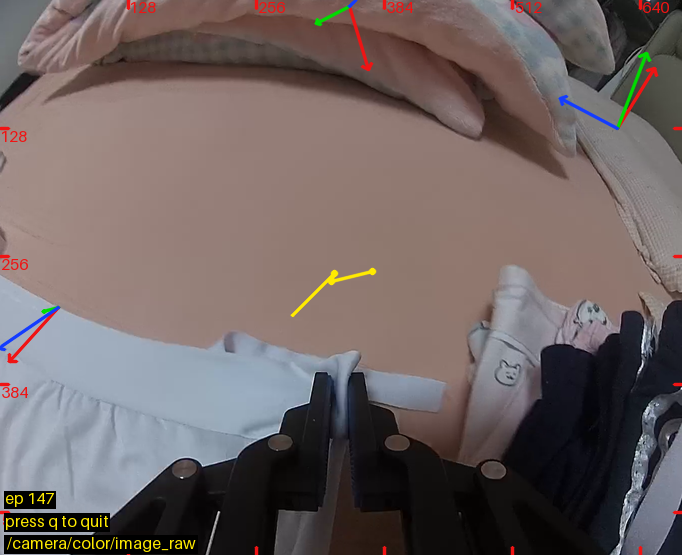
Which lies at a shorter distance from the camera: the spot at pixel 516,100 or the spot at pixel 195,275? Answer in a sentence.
I'd say the spot at pixel 195,275.

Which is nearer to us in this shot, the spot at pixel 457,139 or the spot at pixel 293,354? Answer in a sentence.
It's the spot at pixel 293,354.

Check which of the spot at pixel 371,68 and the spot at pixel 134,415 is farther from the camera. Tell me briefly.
Farther: the spot at pixel 371,68

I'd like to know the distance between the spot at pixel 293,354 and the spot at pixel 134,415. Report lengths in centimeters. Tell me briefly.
Somewhere around 8.0 centimetres.

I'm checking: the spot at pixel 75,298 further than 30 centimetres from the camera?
no

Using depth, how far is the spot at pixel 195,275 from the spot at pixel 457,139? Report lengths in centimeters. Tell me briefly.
Roughly 25.0 centimetres.

